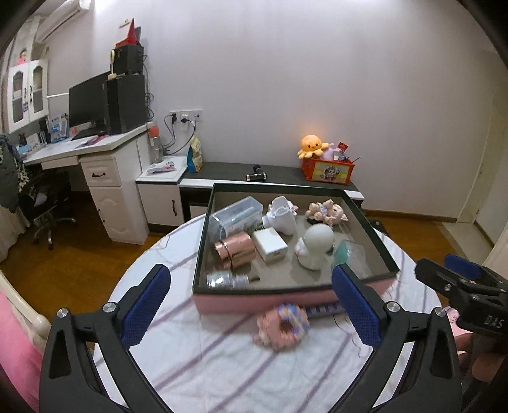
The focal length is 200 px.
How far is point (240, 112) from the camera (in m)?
1.216
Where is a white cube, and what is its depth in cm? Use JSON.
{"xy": [272, 248], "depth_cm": 28.8}
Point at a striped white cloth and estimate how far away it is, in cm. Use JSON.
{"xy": [203, 363], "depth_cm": 16.3}
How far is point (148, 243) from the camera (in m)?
1.236
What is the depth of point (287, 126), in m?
1.262
